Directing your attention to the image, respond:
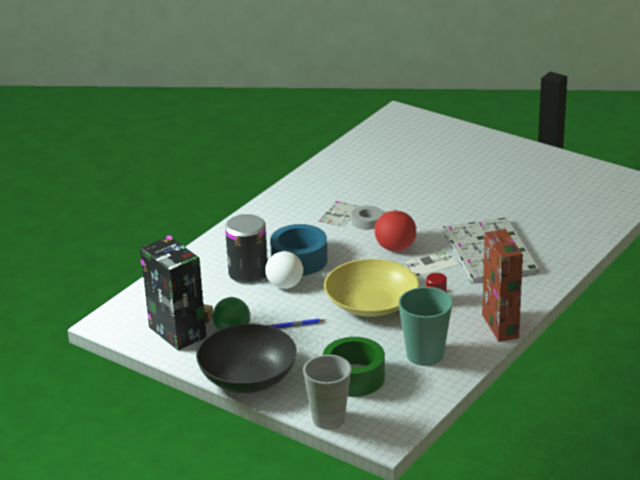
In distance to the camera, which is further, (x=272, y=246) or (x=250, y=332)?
(x=272, y=246)

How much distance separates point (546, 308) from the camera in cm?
275.8

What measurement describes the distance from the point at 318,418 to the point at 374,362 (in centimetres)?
14.5

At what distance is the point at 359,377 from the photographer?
2.54 metres

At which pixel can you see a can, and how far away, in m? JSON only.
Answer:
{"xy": [246, 248], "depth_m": 2.807}

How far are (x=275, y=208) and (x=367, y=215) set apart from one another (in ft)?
0.61

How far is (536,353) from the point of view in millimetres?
4222

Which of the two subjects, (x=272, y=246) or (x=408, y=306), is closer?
(x=408, y=306)

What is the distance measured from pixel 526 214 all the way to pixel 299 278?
19.70 inches

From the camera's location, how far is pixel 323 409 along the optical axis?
2463 mm

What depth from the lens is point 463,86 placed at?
5.57 m

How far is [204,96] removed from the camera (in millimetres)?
5591

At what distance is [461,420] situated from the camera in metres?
3.99

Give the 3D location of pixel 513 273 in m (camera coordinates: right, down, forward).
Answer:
(0.322, 0.056, 2.608)

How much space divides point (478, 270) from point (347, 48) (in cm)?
278.8

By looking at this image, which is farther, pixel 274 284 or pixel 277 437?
pixel 277 437

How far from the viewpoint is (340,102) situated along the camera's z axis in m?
5.52

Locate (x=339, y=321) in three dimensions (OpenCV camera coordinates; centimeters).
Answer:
(3.4, 14.3, 274.3)
